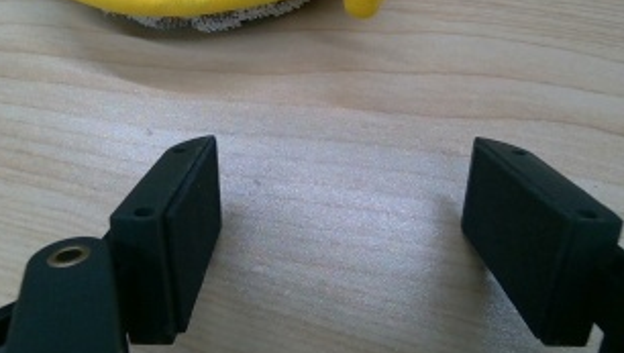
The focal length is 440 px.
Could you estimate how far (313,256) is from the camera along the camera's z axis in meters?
0.106

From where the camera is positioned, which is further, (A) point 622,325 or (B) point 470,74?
(B) point 470,74

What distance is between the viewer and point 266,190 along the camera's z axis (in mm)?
113

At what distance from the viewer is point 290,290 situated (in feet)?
0.336

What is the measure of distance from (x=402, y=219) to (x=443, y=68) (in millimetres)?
50

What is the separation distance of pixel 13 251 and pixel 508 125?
0.430 feet

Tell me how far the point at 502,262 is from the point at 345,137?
2.07 inches

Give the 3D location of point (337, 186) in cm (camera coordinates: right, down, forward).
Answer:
(0.6, 0.3, 11.4)

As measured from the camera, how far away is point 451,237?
0.109 m

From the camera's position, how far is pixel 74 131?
0.390 feet

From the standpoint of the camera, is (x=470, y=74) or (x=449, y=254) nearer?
(x=449, y=254)

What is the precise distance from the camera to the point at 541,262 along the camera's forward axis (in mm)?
72

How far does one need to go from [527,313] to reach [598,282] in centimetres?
1.3

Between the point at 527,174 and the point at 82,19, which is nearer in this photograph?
the point at 527,174

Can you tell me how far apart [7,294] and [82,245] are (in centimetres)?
5.3

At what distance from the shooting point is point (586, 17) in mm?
142

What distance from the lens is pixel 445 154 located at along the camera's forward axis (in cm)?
11.9

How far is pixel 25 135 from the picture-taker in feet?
0.388

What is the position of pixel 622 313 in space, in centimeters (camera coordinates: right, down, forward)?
(4.4, 1.9, 6.4)

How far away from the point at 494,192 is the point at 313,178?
0.046m

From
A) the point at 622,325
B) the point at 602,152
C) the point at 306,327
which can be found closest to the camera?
the point at 622,325

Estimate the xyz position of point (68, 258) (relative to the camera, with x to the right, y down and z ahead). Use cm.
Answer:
(-3.6, 1.2, 6.5)

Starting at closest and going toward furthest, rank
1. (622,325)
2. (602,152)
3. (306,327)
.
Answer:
(622,325), (306,327), (602,152)
